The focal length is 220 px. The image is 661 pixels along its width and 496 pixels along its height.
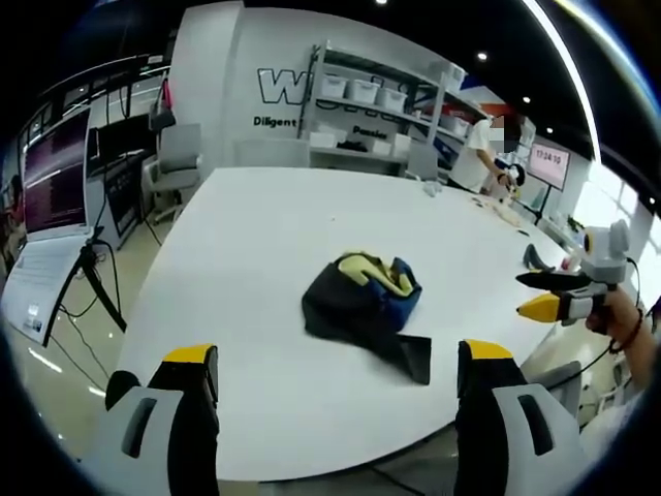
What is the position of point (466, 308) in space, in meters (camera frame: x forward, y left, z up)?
(0.421, -0.297, -0.136)

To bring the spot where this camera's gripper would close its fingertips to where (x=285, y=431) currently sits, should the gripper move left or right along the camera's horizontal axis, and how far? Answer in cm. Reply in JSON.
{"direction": "left", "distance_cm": 5.8}

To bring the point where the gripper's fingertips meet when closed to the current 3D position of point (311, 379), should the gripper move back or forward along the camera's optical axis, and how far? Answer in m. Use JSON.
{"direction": "forward", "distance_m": 0.139}

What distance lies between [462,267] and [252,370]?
58.6 centimetres

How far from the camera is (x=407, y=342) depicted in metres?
0.327

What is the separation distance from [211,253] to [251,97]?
2465 millimetres

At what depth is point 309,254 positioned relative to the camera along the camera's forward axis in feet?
1.635

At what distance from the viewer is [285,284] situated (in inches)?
16.07

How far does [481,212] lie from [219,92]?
103.37 inches

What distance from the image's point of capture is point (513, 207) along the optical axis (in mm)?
1546

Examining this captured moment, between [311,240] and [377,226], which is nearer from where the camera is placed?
[311,240]

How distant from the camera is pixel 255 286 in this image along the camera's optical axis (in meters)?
0.388

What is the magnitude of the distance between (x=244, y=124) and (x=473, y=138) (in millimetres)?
2411

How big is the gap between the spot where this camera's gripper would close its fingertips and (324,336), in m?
0.222

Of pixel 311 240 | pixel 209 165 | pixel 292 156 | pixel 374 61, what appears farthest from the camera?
pixel 209 165

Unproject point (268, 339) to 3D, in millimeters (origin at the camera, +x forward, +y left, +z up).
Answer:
(304, 103, -139)

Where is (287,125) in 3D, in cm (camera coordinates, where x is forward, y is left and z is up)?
(234.9, 58.5, 150.4)

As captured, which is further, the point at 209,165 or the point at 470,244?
the point at 209,165

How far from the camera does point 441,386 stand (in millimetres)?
266

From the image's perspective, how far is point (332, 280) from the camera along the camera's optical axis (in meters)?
0.380

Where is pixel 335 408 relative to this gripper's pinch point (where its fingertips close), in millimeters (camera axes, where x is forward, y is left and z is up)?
(107, -2, -159)

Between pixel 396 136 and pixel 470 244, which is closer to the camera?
pixel 470 244

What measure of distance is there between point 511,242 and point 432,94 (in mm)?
2798

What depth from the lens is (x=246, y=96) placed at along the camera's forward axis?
6.433 ft

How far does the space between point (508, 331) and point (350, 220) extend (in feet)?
1.800

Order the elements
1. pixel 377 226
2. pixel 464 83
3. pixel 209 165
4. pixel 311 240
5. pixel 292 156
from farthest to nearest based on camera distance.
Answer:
pixel 464 83, pixel 209 165, pixel 292 156, pixel 377 226, pixel 311 240

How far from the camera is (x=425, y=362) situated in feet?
0.982
